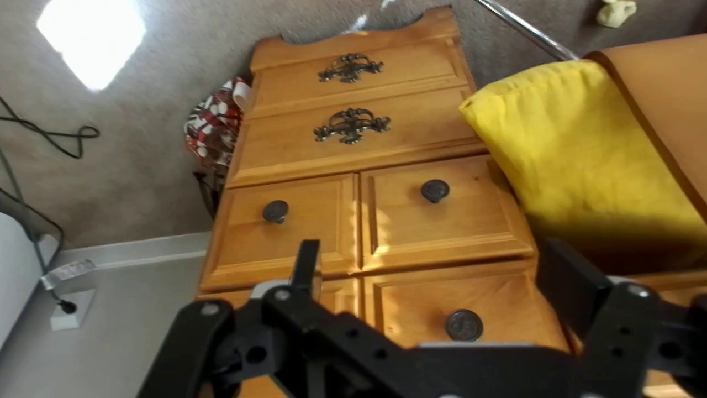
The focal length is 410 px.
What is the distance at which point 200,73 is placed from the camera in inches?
32.29

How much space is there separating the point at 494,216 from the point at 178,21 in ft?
2.177

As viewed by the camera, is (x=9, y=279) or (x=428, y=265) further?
(x=9, y=279)

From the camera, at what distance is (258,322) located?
0.111 metres

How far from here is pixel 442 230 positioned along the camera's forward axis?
42.9 cm

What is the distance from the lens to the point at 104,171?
1025mm

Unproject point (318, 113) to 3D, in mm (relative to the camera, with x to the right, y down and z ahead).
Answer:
(-56, -132, 601)

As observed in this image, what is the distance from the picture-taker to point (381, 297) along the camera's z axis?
391 millimetres

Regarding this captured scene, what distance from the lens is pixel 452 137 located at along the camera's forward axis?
1.702ft

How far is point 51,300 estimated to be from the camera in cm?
119.4

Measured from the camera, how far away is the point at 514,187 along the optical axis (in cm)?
44.5

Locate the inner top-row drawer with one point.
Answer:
[409,298]

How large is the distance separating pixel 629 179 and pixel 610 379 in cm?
39.2

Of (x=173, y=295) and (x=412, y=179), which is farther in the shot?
(x=173, y=295)

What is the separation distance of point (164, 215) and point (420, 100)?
2.868ft

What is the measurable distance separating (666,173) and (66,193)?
127.9cm

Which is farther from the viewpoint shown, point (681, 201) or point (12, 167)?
point (12, 167)

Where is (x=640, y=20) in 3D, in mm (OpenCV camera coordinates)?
(525, -335, 749)
